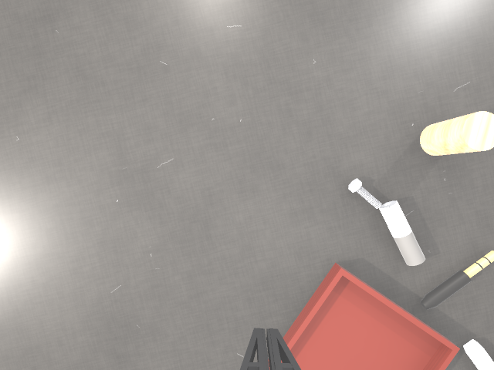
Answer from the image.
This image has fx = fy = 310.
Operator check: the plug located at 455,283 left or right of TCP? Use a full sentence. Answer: To bring the tool in line with the plug located at 455,283, nudge it right.
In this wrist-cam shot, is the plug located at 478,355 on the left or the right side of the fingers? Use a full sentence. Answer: To line up with the plug located at 478,355, the gripper must shift right.
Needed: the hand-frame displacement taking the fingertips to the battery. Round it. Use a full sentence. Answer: To touch the battery, the robot must shift its gripper 0.11 m right, 0.01 m up and 0.11 m forward.
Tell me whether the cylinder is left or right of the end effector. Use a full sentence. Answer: To line up with the cylinder, the gripper must shift right.
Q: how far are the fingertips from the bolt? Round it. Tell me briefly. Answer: Straight-line range from the fingertips to the bolt: 0.15 m.
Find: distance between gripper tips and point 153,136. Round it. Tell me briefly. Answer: Straight-line range from the fingertips to point 153,136: 0.18 m.
